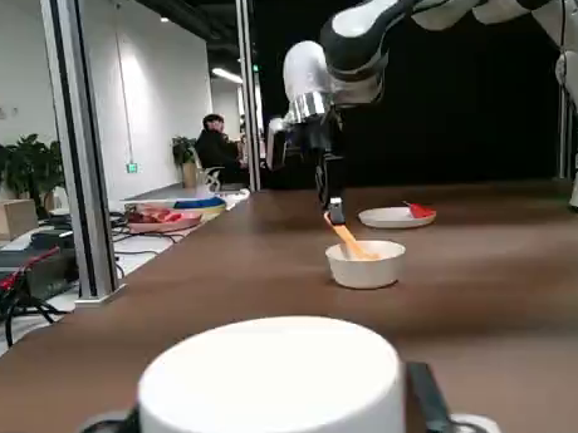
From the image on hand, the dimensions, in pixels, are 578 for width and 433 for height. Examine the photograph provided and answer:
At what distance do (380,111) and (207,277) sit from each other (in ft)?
3.904

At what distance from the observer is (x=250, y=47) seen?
1.807m

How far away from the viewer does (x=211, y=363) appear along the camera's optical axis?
11.4cm

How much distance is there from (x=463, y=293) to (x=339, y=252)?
7.91 inches

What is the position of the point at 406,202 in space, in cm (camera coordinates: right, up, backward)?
(34.6, 4.0, -140.8)

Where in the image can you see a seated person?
(221,151)

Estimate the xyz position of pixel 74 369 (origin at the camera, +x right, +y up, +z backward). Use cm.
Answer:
(-22.0, -15.9, -51.9)

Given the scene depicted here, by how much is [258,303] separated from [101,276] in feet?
0.765

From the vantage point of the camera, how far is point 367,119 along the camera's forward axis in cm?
179.9

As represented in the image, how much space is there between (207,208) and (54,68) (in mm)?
837

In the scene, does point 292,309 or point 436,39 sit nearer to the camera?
point 292,309

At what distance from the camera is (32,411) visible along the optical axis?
445 millimetres

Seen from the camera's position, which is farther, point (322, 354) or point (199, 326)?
point (199, 326)

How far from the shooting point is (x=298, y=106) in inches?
29.80

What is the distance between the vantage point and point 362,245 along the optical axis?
0.777 metres

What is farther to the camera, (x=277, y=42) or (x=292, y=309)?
(x=277, y=42)

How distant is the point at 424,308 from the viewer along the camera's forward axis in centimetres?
60.1

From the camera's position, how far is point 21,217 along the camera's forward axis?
1331mm
